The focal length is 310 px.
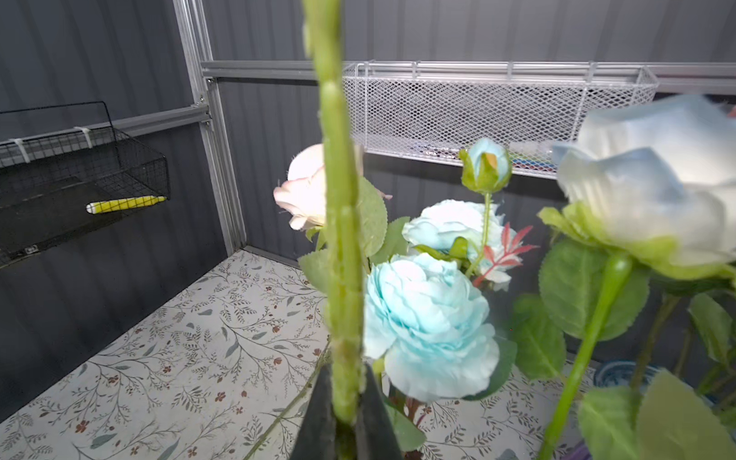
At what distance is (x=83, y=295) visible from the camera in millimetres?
587

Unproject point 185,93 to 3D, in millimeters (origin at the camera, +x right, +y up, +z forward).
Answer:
(-436, 306, 681)

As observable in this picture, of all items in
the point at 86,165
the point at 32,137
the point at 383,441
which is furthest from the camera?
the point at 86,165

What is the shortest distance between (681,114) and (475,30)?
1.445 feet

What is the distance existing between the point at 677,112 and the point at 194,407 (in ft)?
2.081

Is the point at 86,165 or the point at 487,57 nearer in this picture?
the point at 487,57

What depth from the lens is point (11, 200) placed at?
0.446 metres

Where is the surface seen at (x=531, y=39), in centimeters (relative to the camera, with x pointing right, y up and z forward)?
(23.4, 25.6, 43.7)

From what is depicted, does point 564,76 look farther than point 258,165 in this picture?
No

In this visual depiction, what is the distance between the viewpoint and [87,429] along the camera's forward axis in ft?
1.537

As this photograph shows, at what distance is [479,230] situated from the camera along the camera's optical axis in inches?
7.36

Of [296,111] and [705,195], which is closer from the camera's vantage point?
[705,195]

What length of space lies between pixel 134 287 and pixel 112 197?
0.842 feet

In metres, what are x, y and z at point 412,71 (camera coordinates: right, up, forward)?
(0.072, 0.244, 0.491)

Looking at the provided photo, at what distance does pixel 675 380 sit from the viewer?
121mm

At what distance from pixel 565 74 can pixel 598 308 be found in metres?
0.410

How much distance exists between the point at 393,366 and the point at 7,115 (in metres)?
0.681

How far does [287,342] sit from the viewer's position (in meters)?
0.615

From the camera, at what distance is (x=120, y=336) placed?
61.1 centimetres

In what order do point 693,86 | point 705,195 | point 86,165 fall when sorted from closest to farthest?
point 705,195, point 693,86, point 86,165

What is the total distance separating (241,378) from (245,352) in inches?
1.98

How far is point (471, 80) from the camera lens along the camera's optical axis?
1.502 feet

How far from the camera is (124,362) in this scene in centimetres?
56.6
